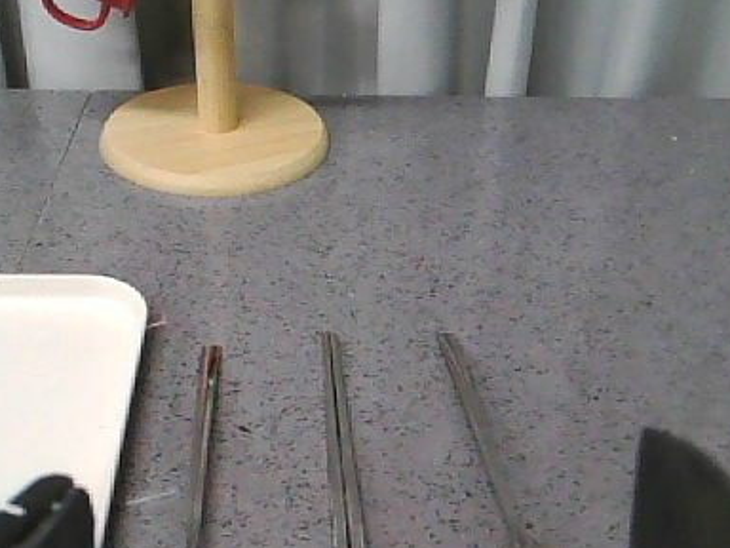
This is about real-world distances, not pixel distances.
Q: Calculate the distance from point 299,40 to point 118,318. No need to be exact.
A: 32 cm
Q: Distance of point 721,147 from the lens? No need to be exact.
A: 66 cm
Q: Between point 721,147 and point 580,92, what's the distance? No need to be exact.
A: 12 cm
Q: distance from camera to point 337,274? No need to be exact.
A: 51 cm
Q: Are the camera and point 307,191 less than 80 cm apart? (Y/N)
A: Y
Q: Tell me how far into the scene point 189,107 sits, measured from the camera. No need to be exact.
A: 64 cm
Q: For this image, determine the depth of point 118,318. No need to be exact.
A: 46 cm
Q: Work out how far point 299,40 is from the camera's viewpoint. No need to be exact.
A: 70 cm
